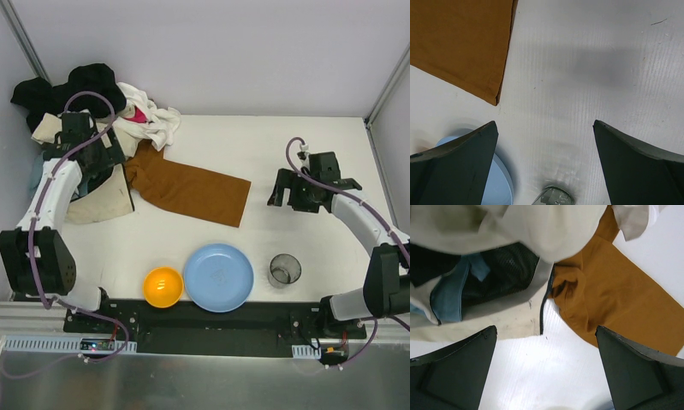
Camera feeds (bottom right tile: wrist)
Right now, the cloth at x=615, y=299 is 23.3 centimeters from the gripper tips.
